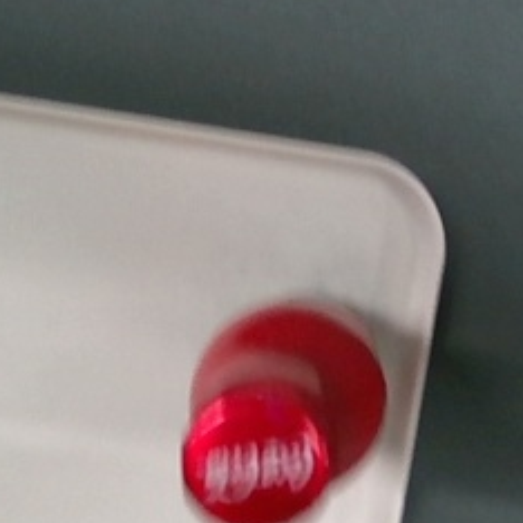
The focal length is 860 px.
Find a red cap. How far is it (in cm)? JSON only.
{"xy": [253, 459], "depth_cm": 14.9}
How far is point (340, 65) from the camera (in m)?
0.33
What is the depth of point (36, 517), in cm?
33.5
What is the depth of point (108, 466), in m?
0.34
